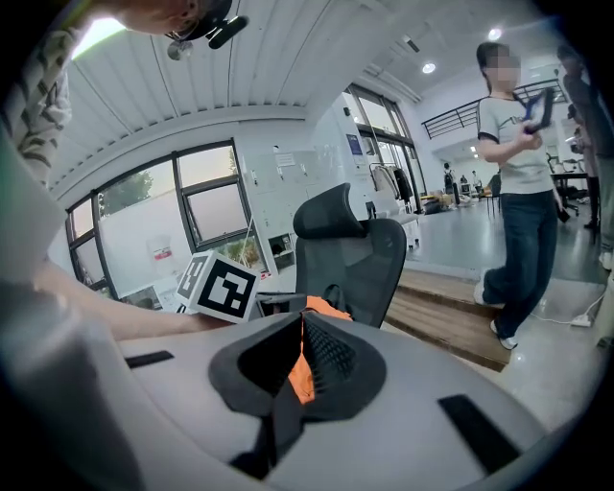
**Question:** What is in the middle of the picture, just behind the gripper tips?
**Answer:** It is a black office chair with a mesh back and a headrest.

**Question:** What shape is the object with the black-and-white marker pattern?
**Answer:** It is shaped like a cube.

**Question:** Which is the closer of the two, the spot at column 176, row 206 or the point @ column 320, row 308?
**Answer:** point @ column 320, row 308

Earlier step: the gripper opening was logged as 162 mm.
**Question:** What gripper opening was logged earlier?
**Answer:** The gripper opening was logged as 162 mm.

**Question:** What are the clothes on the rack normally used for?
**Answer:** They are normally worn on the body.

